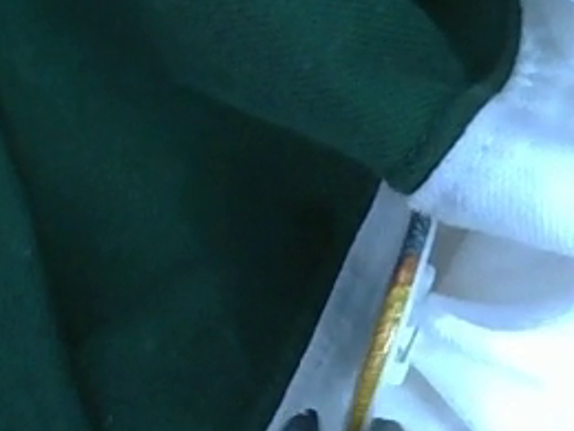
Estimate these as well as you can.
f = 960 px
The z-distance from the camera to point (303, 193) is 155mm.
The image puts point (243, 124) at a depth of 153mm.
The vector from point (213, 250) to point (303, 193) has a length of 17mm.
